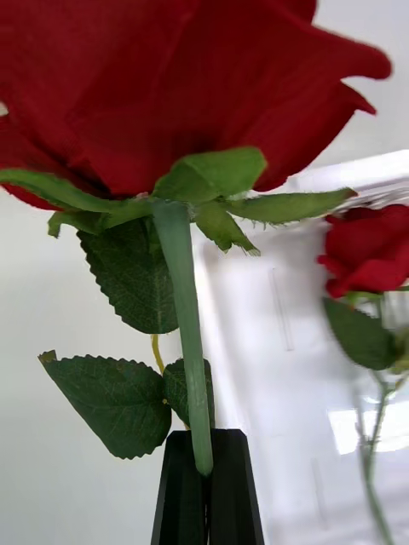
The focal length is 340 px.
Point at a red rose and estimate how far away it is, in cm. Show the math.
Location: (357, 249)
Opposite edges: (360, 207), (368, 291)
Size in pixels = sqrt((368 - 360)^2 + (291 - 207)^2) = 84 px
Real size: about 6.6 cm
Distance from the camera = focal length * real size / size in pixels = 340 * 6.6 / 84 = 26.7 cm
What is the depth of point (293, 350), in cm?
29.2
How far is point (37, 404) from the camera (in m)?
0.299
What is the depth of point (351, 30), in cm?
28.5
